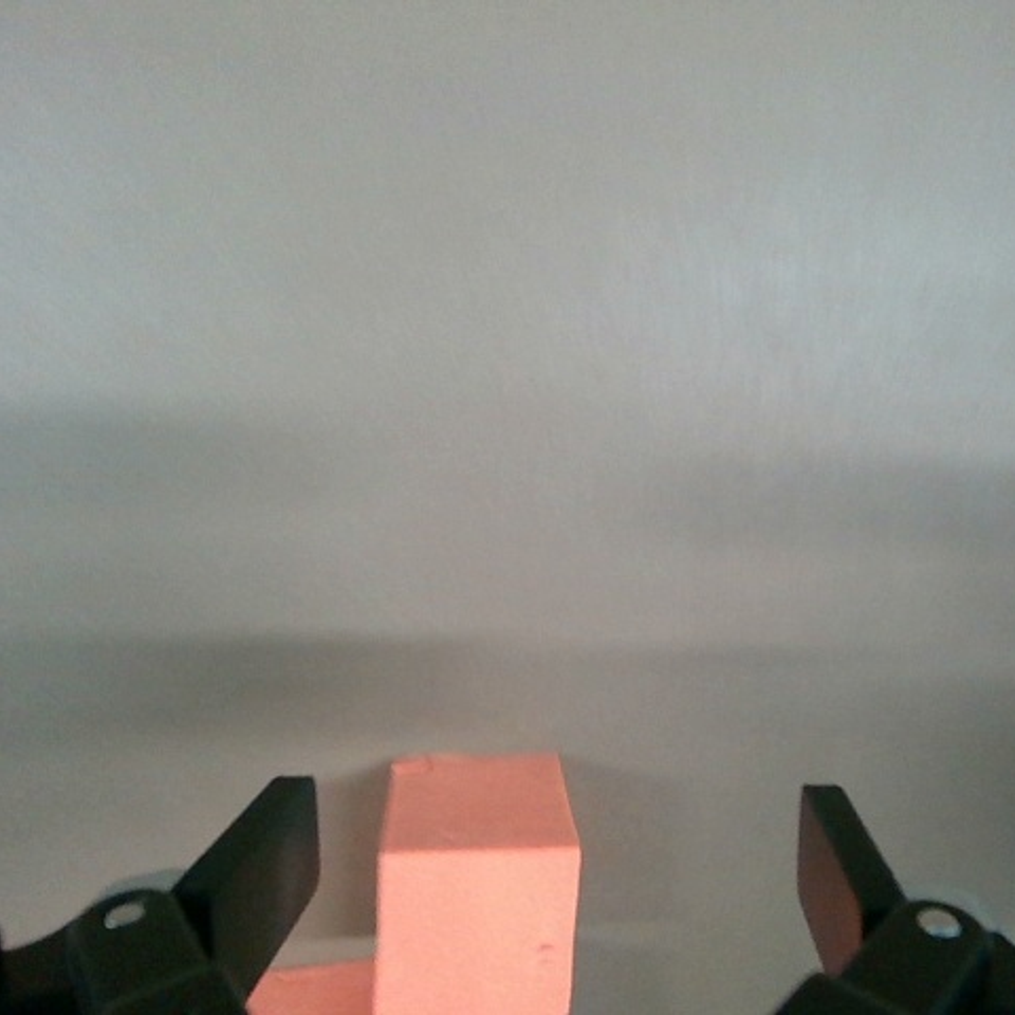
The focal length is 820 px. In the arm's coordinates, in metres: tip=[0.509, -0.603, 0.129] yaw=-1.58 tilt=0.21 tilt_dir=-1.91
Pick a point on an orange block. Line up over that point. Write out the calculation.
Orange block: pixel (481, 846)
Spot straight below the gripper: (508, 635)
Error right in the picture ≈ -0.015 m
Error up in the picture ≈ -0.047 m
Picture right, in the arm's axes = (cos(yaw), sin(yaw)) = (cos(-1.58), sin(-1.58)) = (-0.009, -1.000)
Picture up, in the arm's axes = (-sin(yaw), cos(yaw)) = (1.000, -0.009)
Move = error right × picture right + error up × picture up = -0.015 × (-0.009, -1.000) + (-0.047) × (1.000, -0.009) = (-0.047, 0.015) m
Target = tip + move = (0.509, -0.603) + (-0.047, 0.015) = (0.462, -0.588) m
Distance to move = √((-0.047)² + 0.015²) = 0.049 m
Lined up before the move (within 0.02 m)? 0.049 ≥ 0.02, so no
